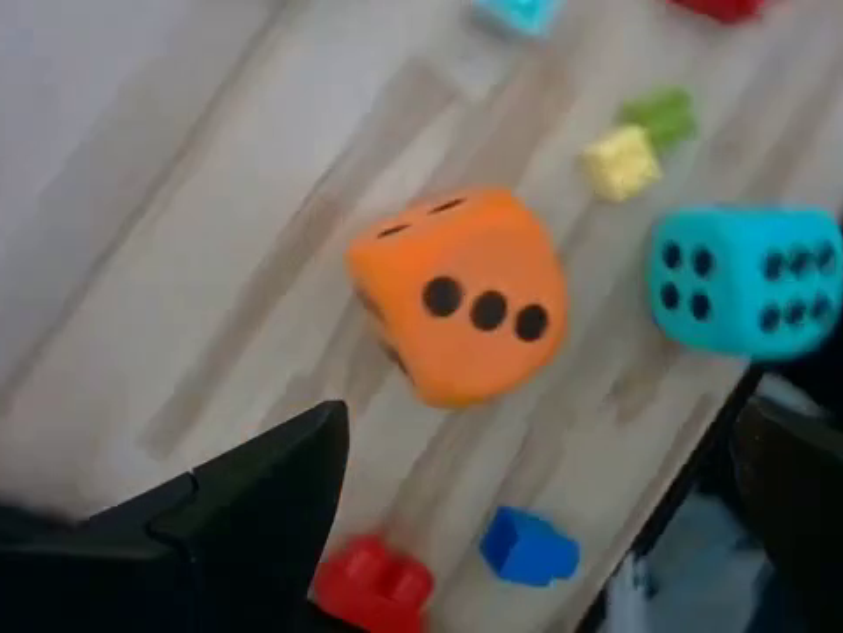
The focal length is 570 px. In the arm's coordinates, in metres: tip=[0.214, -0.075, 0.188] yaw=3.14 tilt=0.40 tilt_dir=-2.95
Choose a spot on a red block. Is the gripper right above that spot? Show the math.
Red block: at (371, 581)
Spot straight below the gripper: (388, 288)
Gap right in the picture ≈ -0.008 m
Gap up in the picture ≈ -0.172 m
Picture right, in the arm's axes = (cos(yaw), sin(yaw)) = (cos(3.14), sin(3.14)) = (-1.000, 0.002)
Picture up, in the arm's axes = (-sin(yaw), cos(yaw)) = (-0.002, -1.000)
Move = gap right · picture right + gap up · picture up = -0.008 · (-1.000, 0.002) + (-0.172) · (-0.002, -1.000) = (0.008, 0.172) m
Target = tip + move = (0.214, -0.075) + (0.008, 0.172) = (0.222, 0.097) m
Distance to move = √(0.008² + 0.172²) = 0.172 m
Lined up (within 0.02 m)? 0.172 ≥ 0.02, so no
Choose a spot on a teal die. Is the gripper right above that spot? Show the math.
Teal die: at (747, 264)
Spot straight below the gripper: (388, 288)
Gap right in the picture ≈ 0.187 m
Gap up in the picture ≈ -0.003 m
Picture right, in the arm's axes = (cos(yaw), sin(yaw)) = (cos(3.14), sin(3.14)) = (-1.000, 0.002)
Picture up, in the arm's axes = (-sin(yaw), cos(yaw)) = (-0.002, -1.000)
Move = gap right · picture right + gap up · picture up = 0.187 · (-1.000, 0.002) + (-0.003) · (-0.002, -1.000) = (-0.187, 0.003) m
Target = tip + move = (0.214, -0.075) + (-0.187, 0.003) = (0.027, -0.072) m
Distance to move = √((-0.187)² + 0.003²) = 0.187 m
Lined up (within 0.02 m)? 0.187 ≥ 0.02, so no
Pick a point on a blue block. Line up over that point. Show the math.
Blue block: at (531, 554)
Spot straight below the gripper: (388, 288)
Gap right in the picture ≈ 0.087 m
Gap up in the picture ≈ -0.180 m
Picture right, in the arm's axes = (cos(yaw), sin(yaw)) = (cos(3.14), sin(3.14)) = (-1.000, 0.002)
Picture up, in the arm's axes = (-sin(yaw), cos(yaw)) = (-0.002, -1.000)
Move = gap right · picture right + gap up · picture up = 0.087 · (-1.000, 0.002) + (-0.180) · (-0.002, -1.000) = (-0.087, 0.180) m
Target = tip + move = (0.214, -0.075) + (-0.087, 0.180) = (0.127, 0.105) m
Distance to move = √((-0.087)² + 0.180²) = 0.200 m
Already lined up (within 0.02 m)? 0.200 ≥ 0.02, so no
